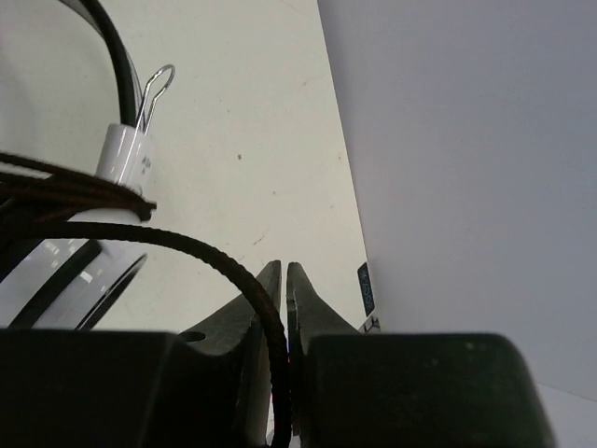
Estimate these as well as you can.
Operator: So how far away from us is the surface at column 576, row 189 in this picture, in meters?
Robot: 0.434 m
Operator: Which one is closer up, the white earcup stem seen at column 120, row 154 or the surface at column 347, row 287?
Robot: the white earcup stem seen at column 120, row 154
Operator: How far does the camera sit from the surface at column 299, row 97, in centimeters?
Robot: 52.0 cm
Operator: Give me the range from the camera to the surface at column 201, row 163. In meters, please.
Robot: 0.414 m
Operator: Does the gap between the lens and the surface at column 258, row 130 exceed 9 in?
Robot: yes
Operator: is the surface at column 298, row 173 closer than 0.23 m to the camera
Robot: no
